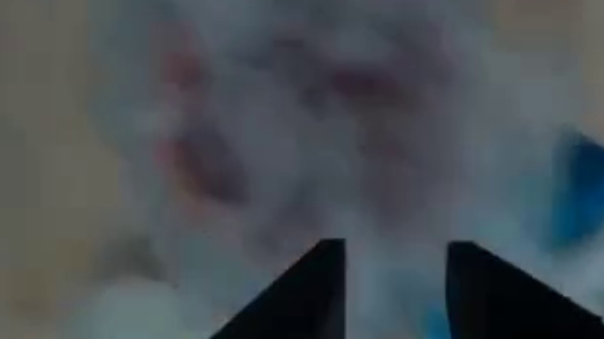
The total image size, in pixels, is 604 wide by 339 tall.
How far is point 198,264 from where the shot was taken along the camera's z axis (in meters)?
0.263

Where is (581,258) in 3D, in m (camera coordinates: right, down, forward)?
(0.098, 0.031, 0.214)

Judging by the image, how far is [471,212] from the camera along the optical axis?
0.865 ft

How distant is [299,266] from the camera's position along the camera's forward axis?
0.091 m

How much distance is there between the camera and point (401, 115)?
10.11 inches

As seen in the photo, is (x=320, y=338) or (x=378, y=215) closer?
(x=320, y=338)

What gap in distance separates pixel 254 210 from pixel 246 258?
0.069 feet

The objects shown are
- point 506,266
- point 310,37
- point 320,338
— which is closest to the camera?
point 320,338

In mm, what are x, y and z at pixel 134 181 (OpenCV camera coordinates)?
(-66, 4, 253)

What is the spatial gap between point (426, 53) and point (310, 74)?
4.8 cm

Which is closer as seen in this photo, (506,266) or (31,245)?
(506,266)

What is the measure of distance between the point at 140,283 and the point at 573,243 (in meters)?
0.169

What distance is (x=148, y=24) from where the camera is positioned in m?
0.239

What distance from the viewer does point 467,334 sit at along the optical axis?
0.302ft

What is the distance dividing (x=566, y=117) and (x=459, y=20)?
6.5 centimetres

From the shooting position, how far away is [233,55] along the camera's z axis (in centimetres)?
24.4

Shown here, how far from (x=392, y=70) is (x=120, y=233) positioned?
12.7cm

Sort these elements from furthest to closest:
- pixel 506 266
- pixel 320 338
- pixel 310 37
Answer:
pixel 310 37 > pixel 506 266 > pixel 320 338

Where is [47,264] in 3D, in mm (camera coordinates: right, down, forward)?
(-101, 38, 257)

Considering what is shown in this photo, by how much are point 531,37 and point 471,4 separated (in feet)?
0.099

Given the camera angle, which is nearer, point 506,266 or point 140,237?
point 506,266

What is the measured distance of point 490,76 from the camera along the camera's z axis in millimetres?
257

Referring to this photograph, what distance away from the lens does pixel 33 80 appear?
24.1 centimetres
